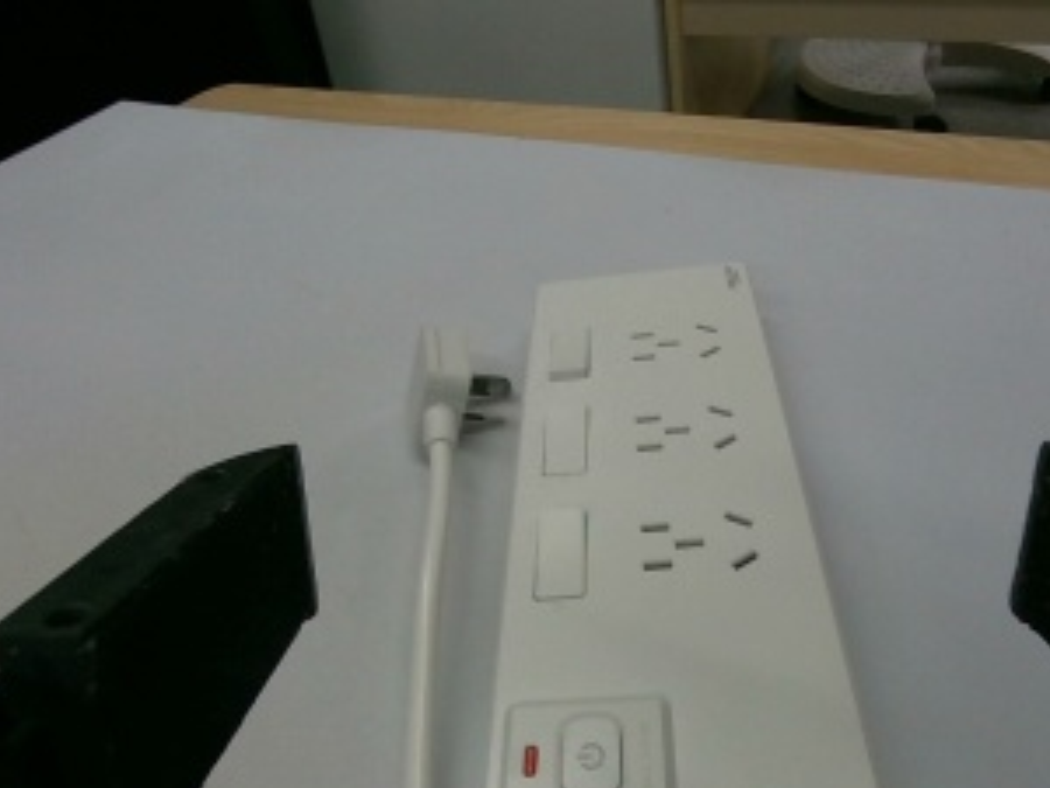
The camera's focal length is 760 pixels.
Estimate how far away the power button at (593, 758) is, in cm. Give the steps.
Real size ≈ 1.3 cm
Edge pixels: (561, 758), (621, 758)
Size in pixels = 621 − 561 = 60 px
Depth = focal length × real size / size in pixels = 760 × 1.3 / 60 = 16.5 cm
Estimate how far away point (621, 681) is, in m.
0.182
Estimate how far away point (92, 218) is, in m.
0.476
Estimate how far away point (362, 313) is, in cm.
35.7
